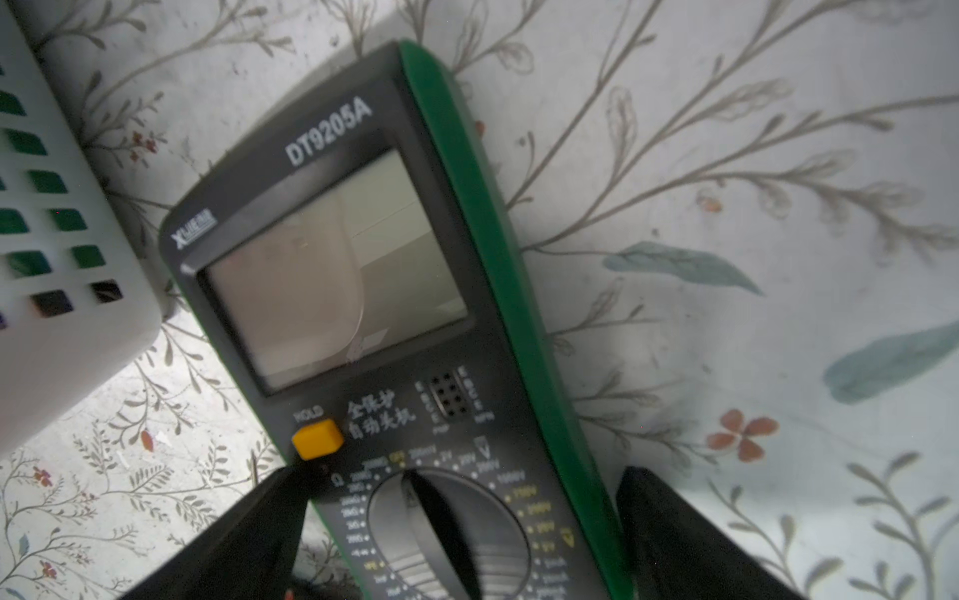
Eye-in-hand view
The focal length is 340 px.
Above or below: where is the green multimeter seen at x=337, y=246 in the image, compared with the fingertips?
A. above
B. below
A
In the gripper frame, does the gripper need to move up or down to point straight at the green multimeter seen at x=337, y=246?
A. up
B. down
A
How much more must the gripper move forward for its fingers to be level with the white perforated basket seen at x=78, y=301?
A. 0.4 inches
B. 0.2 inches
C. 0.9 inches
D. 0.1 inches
C
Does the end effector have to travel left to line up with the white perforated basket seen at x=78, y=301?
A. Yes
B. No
A
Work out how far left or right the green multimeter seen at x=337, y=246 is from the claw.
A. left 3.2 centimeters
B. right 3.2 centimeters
A
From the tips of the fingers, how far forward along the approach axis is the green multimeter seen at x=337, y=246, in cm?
1.6 centimeters
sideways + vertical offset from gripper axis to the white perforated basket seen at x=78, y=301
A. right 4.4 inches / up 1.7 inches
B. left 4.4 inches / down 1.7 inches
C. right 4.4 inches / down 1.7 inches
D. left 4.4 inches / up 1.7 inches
D
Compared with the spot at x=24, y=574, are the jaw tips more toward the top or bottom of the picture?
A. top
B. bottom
A
